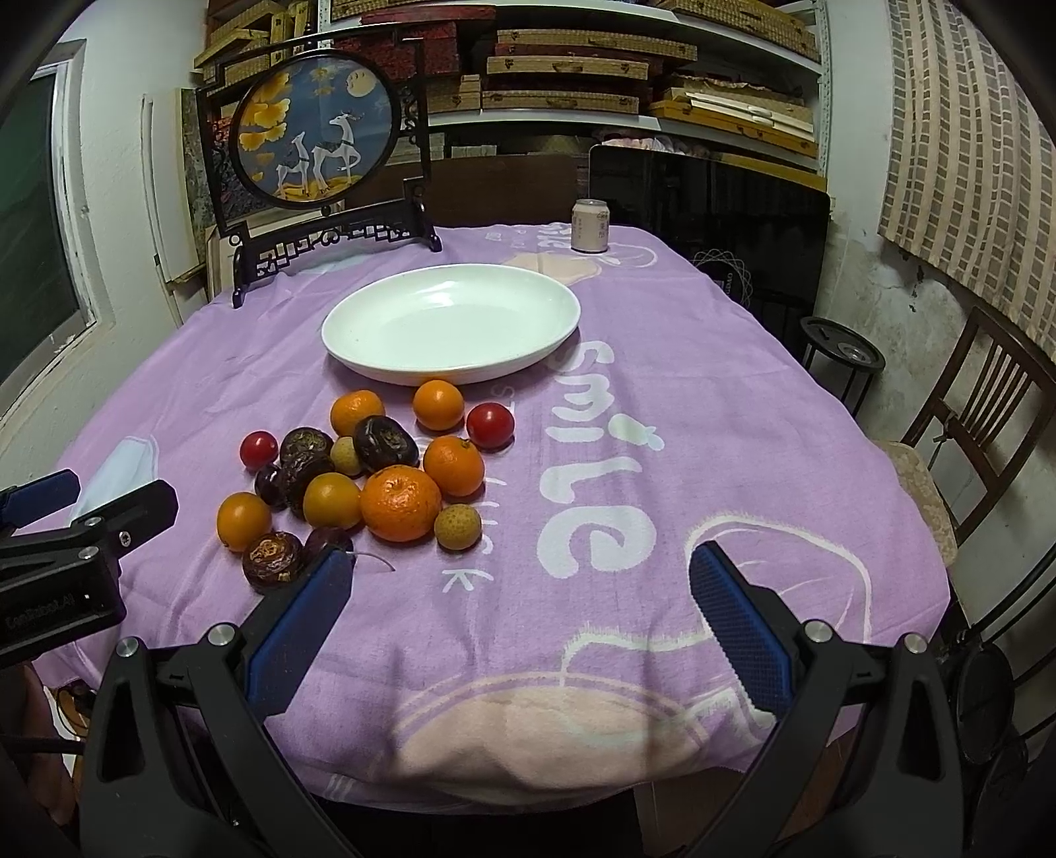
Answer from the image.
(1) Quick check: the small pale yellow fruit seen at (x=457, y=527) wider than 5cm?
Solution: no
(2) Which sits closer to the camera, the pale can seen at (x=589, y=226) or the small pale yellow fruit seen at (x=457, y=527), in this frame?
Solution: the small pale yellow fruit
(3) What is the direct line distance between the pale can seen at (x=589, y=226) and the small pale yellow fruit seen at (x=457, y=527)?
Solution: approx. 0.581m
